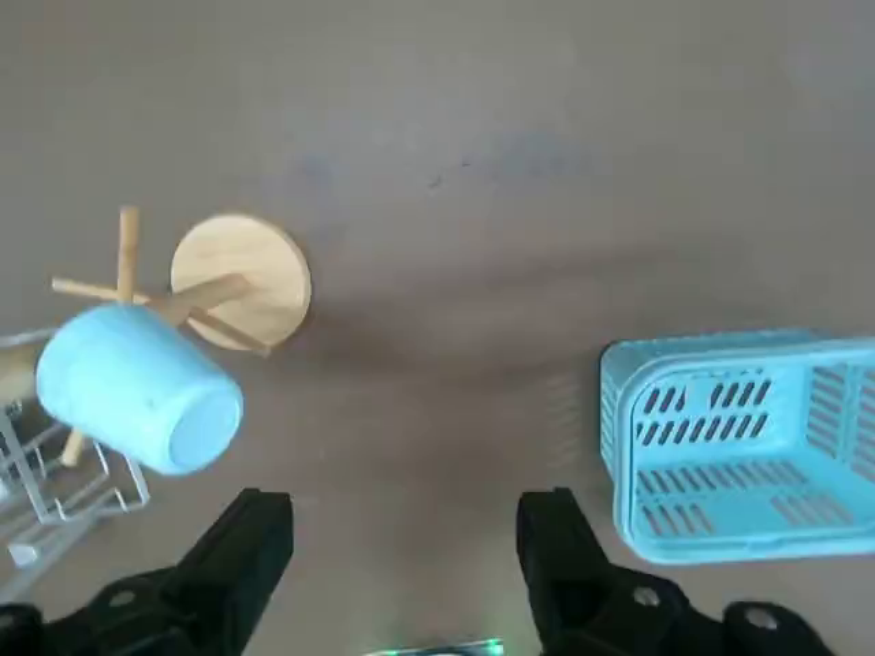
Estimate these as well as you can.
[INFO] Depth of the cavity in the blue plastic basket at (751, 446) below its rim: 14.7 centimeters
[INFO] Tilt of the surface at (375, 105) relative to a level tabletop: 0°
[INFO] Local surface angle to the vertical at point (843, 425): 2°
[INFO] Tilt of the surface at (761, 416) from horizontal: 14°
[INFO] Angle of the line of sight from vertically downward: 14°
